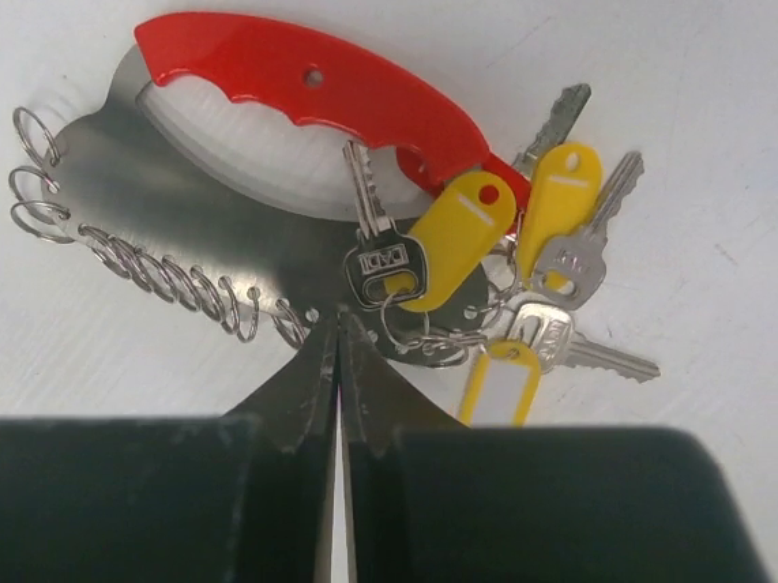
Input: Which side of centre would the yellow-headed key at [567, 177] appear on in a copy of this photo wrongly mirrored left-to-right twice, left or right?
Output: right
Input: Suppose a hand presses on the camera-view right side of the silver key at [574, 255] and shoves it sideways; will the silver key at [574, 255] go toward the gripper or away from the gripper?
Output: toward the gripper
